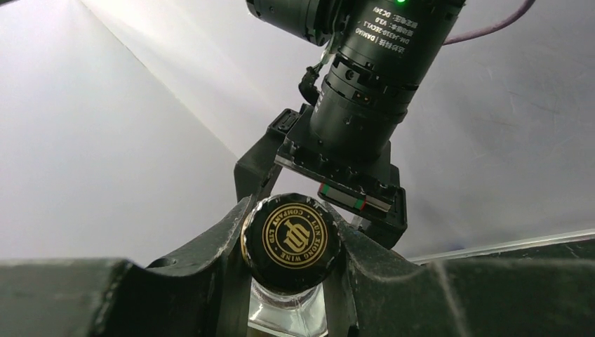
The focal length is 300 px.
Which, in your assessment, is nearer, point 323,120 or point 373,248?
point 373,248

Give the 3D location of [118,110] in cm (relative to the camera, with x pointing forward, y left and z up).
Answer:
(67.4, 38.9, 13.6)

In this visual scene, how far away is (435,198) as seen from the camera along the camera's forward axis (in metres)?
0.558

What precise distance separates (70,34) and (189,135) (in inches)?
13.25

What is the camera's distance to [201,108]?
731 mm

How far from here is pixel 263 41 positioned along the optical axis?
518mm

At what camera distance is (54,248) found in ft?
1.787

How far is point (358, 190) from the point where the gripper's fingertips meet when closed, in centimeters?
5.4

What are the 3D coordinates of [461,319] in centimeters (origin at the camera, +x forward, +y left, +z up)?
(3.2, -1.8, -1.6)

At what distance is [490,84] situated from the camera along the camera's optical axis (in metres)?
0.396

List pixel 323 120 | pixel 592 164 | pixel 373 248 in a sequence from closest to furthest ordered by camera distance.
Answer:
pixel 373 248
pixel 323 120
pixel 592 164

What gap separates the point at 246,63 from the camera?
1.860 feet

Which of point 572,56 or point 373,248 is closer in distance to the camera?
point 373,248

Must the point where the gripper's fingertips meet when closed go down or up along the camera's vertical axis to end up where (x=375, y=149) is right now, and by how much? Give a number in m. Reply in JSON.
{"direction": "up", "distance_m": 0.032}

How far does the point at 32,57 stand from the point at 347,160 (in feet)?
2.466

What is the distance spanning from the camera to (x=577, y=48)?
33.4 centimetres

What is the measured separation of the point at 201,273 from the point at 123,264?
25mm

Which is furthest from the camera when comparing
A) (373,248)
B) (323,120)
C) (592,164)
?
(592,164)

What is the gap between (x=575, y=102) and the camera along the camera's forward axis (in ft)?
1.189

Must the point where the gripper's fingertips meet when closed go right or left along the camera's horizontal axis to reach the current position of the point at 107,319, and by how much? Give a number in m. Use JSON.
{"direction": "left", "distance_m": 0.020}

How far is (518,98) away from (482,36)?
0.095m

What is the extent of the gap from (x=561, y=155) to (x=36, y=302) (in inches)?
21.31

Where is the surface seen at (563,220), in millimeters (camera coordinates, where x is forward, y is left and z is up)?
(451, -409, -73)

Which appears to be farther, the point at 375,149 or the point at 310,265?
the point at 375,149

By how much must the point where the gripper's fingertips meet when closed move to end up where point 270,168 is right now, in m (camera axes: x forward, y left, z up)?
(0.053, 0.012, 0.019)

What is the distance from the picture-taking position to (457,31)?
1.246ft

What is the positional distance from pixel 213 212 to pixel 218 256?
0.659 m
